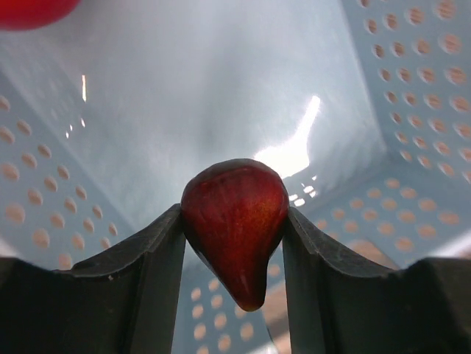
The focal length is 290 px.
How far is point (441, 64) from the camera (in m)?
0.13
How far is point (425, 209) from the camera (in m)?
0.17
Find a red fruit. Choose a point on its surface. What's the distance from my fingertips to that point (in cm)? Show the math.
Where the fingertips would meet: pixel (231, 211), depth ≈ 14.9 cm
Red fruit: pixel (236, 203), depth ≈ 11.4 cm
Ahead = object depth - fingertip depth = 11.4 - 14.9 = -3.5 cm
Right of the fingertips ≈ 0.3 cm
Down from the fingertips ≈ -0.7 cm
Total distance = sqrt(ahead^2 + right^2 + down^2) = sqrt((-3.5)^2 + 0.3^2 + (-0.7)^2) = 3.6 cm
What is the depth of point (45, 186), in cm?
14.5
